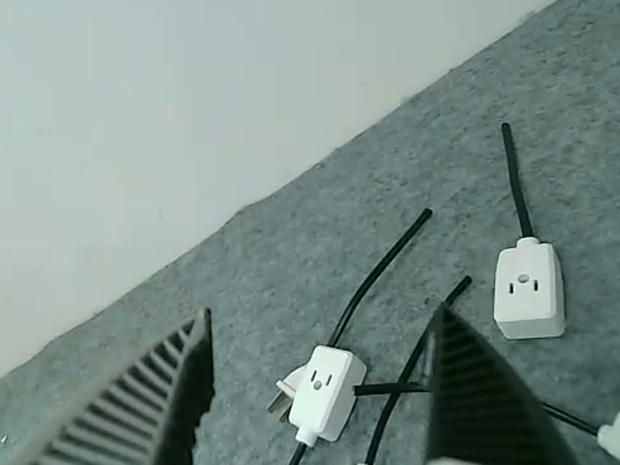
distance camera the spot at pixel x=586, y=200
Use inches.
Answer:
approx. 13.4 inches
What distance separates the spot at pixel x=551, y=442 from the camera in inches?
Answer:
approx. 3.6 inches
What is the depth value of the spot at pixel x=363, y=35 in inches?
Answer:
approx. 19.3 inches
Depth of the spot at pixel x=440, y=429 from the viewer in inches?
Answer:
approx. 3.7 inches
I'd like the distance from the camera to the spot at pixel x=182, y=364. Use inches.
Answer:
approx. 3.9 inches
